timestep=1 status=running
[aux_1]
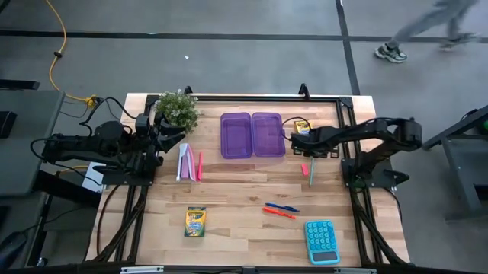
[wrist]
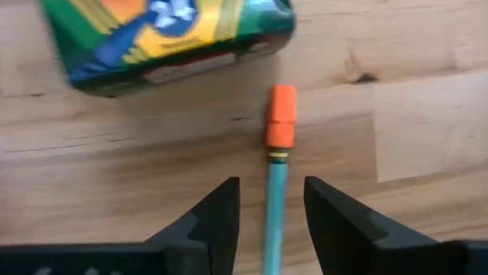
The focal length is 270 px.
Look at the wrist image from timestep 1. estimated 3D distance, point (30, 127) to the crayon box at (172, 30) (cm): 7.7
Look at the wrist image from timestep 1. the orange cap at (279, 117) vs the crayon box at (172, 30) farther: orange cap
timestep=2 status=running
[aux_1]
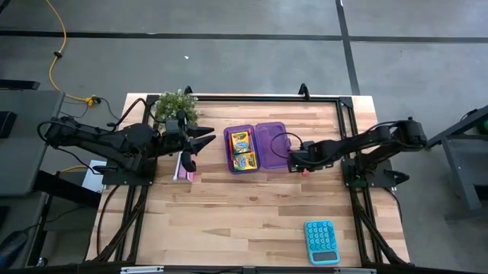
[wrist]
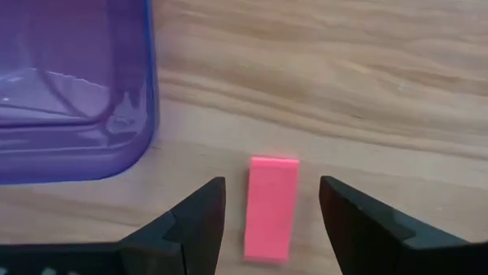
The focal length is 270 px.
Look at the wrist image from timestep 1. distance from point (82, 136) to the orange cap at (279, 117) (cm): 8.2
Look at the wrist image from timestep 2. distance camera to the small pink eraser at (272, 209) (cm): 11.4
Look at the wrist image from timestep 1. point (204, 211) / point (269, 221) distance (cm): 5.0
